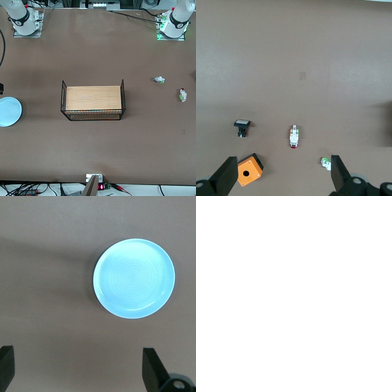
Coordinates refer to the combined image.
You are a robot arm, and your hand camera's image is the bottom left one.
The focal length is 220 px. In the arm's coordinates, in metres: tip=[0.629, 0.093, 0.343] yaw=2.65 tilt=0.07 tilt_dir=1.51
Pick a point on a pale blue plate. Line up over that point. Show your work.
Pale blue plate: pixel (134, 279)
Going straight down, the gripper lands at: (84, 272)
Error right in the picture ≈ 0.117 m
Error up in the picture ≈ -0.017 m
Picture right, in the arm's axes = (cos(yaw), sin(yaw)) = (cos(2.65), sin(2.65)) = (-0.882, 0.472)
Picture up, in the arm's axes = (-sin(yaw), cos(yaw)) = (-0.472, -0.882)
Move = error right * picture right + error up * picture up = 0.117 * (-0.882, 0.472) + (-0.017) * (-0.472, -0.882) = (-0.095, 0.070) m
Goal = tip + move = (0.629, 0.093) + (-0.095, 0.070) = (0.534, 0.163) m
Distance to move = sqrt((-0.095)^2 + 0.070^2) = 0.118 m
Lined up already (within 0.02 m)? 0.118 >= 0.02, so no
